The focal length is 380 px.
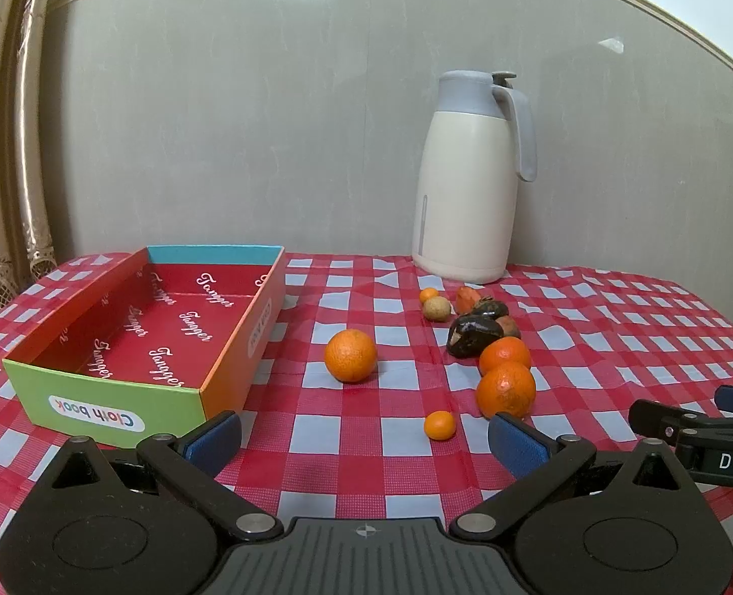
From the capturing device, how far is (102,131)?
50.0 centimetres

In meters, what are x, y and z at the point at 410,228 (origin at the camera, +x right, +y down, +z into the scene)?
(0.069, -0.108, 0.585)

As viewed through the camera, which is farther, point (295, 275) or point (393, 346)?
point (295, 275)

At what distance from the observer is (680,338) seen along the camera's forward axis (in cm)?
35.8

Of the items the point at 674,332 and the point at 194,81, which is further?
the point at 194,81

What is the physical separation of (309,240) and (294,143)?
15.7cm

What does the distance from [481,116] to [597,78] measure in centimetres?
31.8

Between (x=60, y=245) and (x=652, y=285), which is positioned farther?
(x=60, y=245)

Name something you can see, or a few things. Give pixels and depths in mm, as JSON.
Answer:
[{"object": "grey lid", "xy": [466, 94], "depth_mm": 384}, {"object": "open box", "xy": [115, 402], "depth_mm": 167}, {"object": "lone orange", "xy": [350, 355], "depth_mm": 263}]

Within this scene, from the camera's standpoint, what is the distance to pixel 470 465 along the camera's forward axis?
7.98 inches

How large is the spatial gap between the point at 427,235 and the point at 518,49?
35.4 centimetres

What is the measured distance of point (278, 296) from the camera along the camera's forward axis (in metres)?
0.36

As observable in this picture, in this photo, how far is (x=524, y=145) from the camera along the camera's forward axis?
35.6 cm

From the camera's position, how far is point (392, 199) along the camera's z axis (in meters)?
0.57

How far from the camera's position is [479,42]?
46.3cm

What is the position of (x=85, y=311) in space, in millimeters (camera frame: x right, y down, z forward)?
(-250, 8, 269)

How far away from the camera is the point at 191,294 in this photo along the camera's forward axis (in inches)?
15.52

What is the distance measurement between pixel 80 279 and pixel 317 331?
1.283ft
